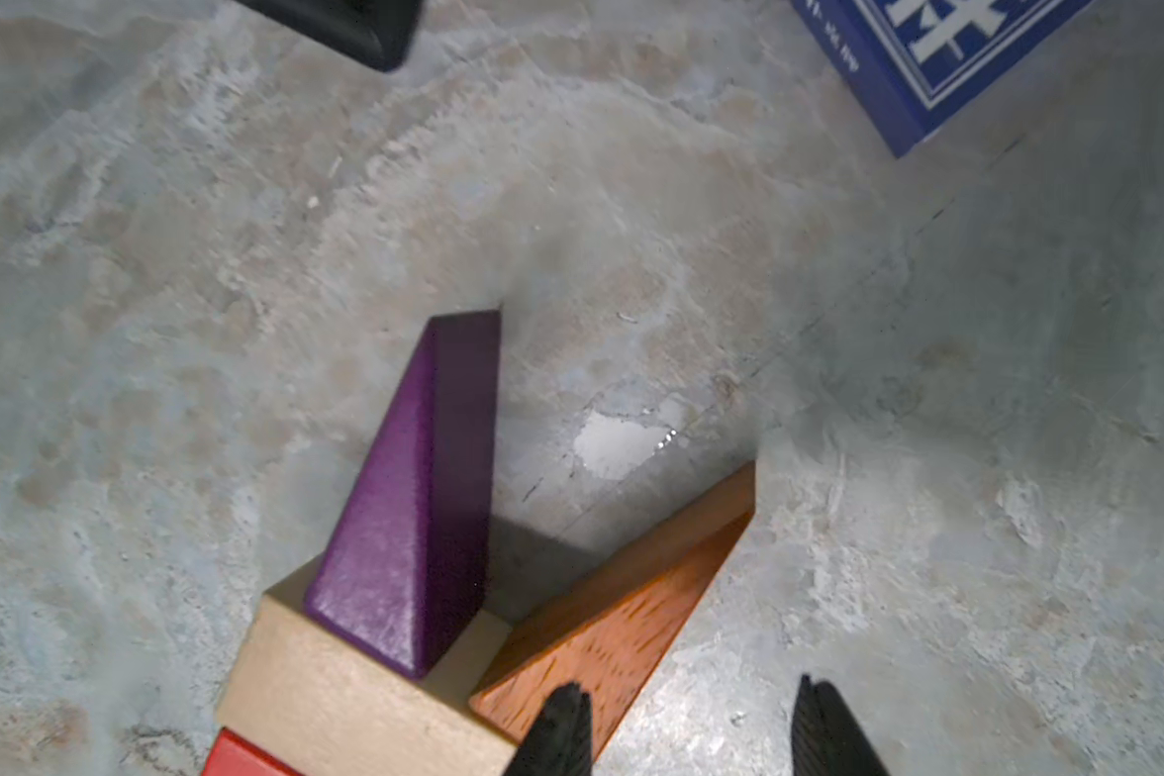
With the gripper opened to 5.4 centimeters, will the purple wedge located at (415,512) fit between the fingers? yep
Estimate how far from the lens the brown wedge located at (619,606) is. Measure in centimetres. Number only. 12.2
